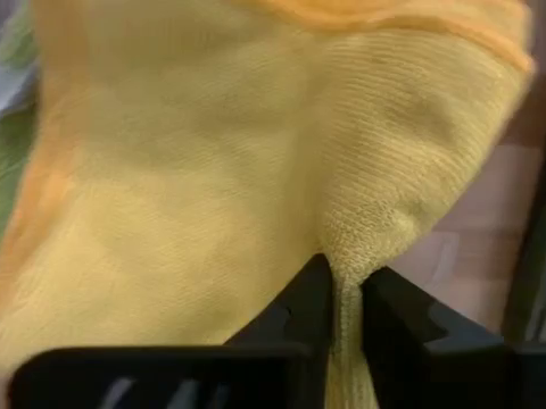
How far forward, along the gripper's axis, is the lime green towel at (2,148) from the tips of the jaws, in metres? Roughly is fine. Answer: Around 0.04 m
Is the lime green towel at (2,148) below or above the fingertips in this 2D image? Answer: Above
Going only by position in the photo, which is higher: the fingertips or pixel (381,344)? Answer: The fingertips
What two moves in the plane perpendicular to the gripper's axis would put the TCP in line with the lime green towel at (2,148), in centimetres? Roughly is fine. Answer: 13 cm left, 3 cm up
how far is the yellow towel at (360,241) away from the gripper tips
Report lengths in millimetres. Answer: Around 18 mm
